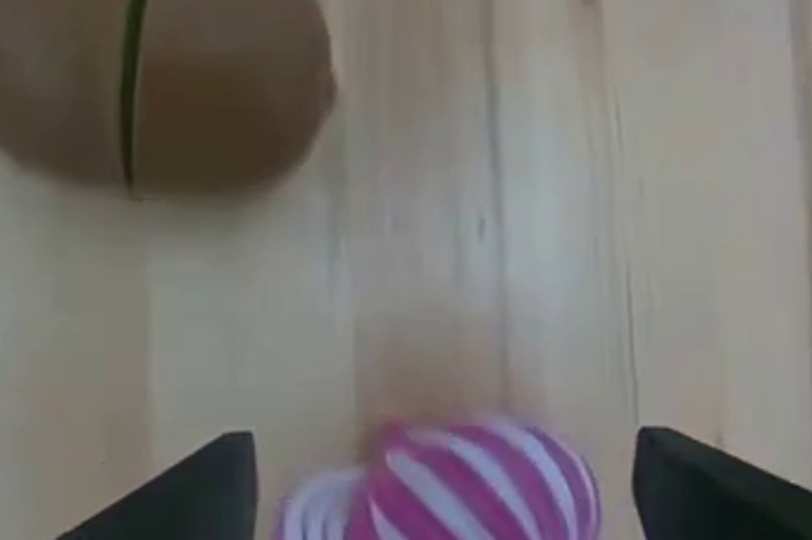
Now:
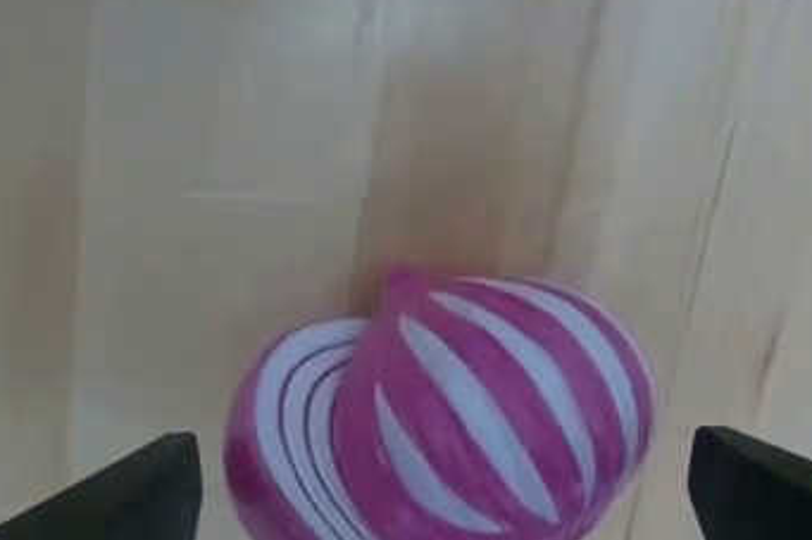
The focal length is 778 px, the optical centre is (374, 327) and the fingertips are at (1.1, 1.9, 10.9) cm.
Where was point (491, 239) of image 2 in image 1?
[457, 392]
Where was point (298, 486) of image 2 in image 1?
out of view
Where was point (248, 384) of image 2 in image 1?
[279, 518]
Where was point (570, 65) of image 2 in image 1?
[490, 268]
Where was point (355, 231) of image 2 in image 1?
[354, 398]
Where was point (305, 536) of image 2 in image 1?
out of view
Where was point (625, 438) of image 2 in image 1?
[565, 517]
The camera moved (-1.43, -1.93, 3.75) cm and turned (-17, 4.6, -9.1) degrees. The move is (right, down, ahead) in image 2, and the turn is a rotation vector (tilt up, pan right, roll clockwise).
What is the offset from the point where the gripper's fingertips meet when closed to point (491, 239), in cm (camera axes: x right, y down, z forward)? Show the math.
Match in image 1: (457, 392)
Lens distortion: small
Without the rotation = (457, 392) rotated by (17, -4.6, 9.1) degrees = (402, 167)
Shift in x = 402 - 491 = -89 px
Pixels from centre = 402 - 374 = 28 px
Depth = (focal length · move right - pixels from centre · move ahead) / shift = (778 · (-1.43) - 28 · 3.75) / (-89) = (-1112.54 - 105) / (-89) = -1217.54 / (-89) = 13.7 cm
Right of the camera = (x - centre x) · depth / focal length = (491 - 374) · 13.7 / 778 = 2.1 cm
Down from the camera = (y - centre y) · depth / focal length = (239 - 327) · 13.7 / 778 = -1.5 cm
From the fingertips = (right, down, depth) - fingertips = (2.1, -1.5, 13.7) - (1.1, 1.9, 10.9) = (1.0, -3.4, 2.8) cm
Between the fingers? no
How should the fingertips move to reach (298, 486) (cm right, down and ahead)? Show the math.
Match in image 1: out of view, so can't triangulate
Estimated depth ≈ 10.4 cm
Right of the camera = (x - centre x) · depth / focal length = (298 - 374) · 10.4 / 778 = -1.0 cm
Down from the camera = (y - centre y) · depth / focal length = (486 - 327) · 10.4 / 778 = 2.1 cm
From the fingertips = (right, down, depth) - fingertips = (-1.0, 2.1, 10.4) - (1.1, 1.9, 10.9) = (-2.1, 0.2, -0.5) cm
Between the fingers? maybe
